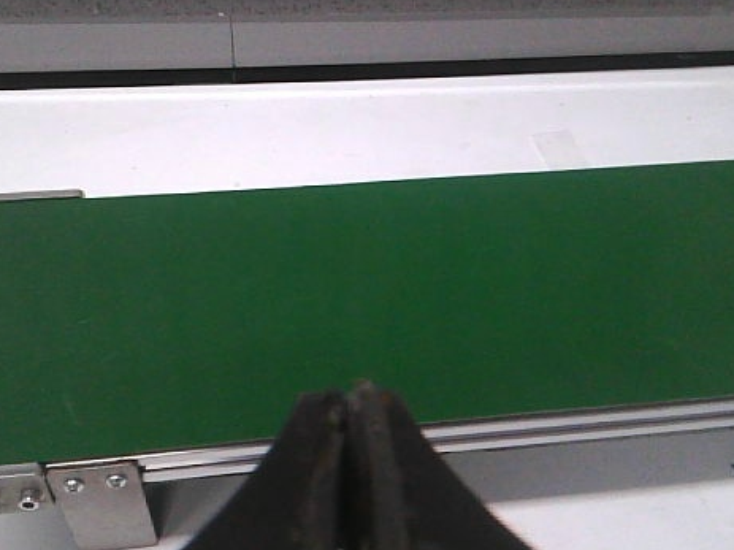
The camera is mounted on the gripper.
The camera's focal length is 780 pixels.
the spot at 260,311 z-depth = 0.346 metres.
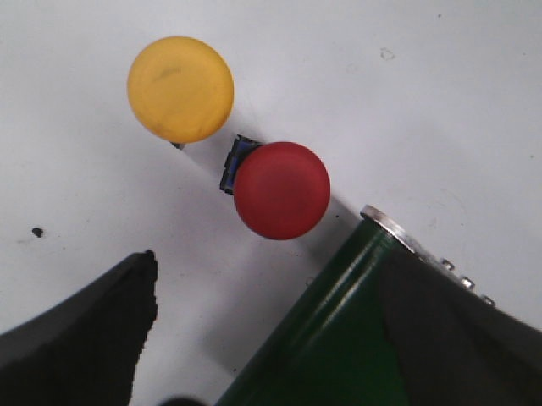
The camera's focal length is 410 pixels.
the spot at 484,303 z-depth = 0.087 metres.
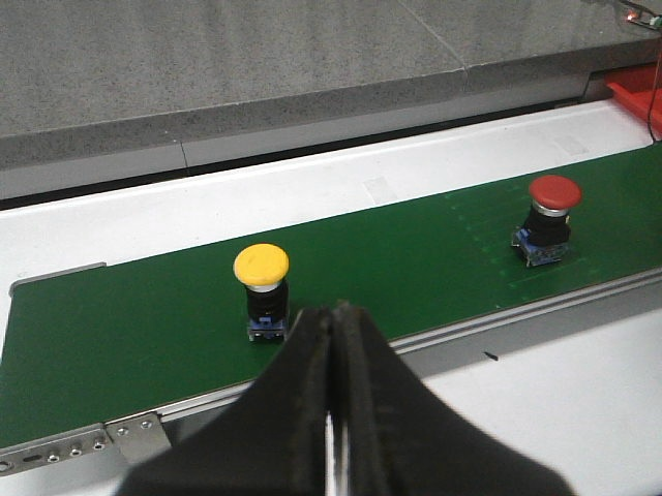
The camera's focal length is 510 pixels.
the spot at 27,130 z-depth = 0.551 metres.
